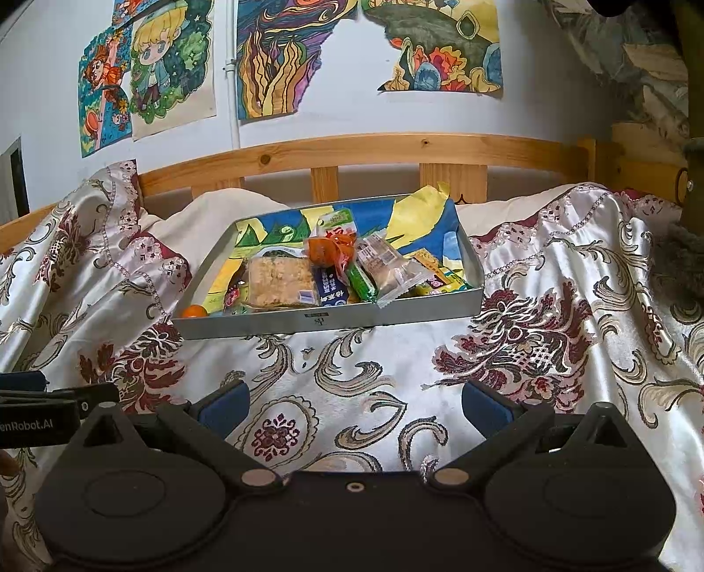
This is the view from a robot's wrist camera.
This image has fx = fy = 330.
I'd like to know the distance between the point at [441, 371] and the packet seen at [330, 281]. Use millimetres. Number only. 178
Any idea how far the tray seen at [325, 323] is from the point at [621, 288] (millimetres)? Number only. 304
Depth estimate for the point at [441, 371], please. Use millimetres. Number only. 260
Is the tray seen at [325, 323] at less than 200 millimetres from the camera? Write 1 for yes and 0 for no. 0
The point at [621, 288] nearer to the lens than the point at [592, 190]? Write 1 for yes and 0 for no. 1
